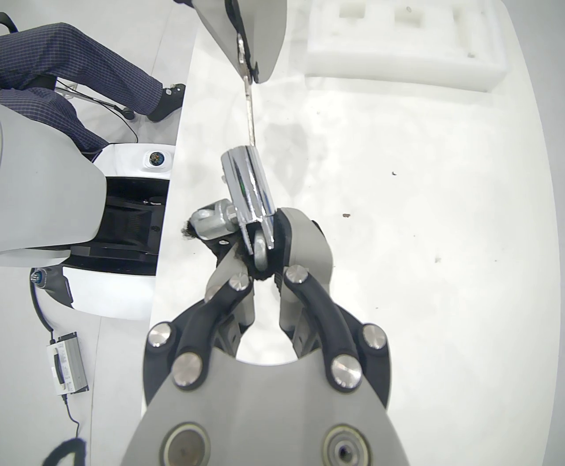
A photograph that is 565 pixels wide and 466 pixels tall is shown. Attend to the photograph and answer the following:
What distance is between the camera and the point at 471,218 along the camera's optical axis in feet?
0.908

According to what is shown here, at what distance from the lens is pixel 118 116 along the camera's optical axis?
117.3 cm

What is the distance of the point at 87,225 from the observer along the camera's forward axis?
1.219ft

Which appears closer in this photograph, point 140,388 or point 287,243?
point 287,243

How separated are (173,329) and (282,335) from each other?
253mm

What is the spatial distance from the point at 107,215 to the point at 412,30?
0.904 metres

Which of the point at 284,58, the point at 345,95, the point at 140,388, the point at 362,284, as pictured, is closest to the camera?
the point at 362,284

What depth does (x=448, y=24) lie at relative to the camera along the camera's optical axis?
0.941ft

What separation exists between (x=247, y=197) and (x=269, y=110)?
0.321m

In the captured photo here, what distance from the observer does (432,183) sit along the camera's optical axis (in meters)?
0.292

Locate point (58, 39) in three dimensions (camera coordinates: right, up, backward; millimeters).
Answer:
(-756, 663, -656)

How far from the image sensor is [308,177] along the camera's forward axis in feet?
1.057

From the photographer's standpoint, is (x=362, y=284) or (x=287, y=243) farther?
(x=362, y=284)

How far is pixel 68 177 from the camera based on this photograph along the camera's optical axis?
1.052ft

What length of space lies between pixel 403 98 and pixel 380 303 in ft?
1.039

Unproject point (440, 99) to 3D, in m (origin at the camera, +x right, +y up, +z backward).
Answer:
(0.267, 0.199, -0.308)

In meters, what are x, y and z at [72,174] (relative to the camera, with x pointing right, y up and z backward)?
(-0.322, 0.083, -0.328)

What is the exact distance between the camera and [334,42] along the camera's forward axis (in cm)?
30.4

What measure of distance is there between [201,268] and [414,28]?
0.506 metres

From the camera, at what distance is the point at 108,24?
1340 mm

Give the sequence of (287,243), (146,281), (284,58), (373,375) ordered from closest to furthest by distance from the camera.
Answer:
1. (373,375)
2. (287,243)
3. (284,58)
4. (146,281)

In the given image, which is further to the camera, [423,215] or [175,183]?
[175,183]

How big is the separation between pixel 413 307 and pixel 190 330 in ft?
1.014
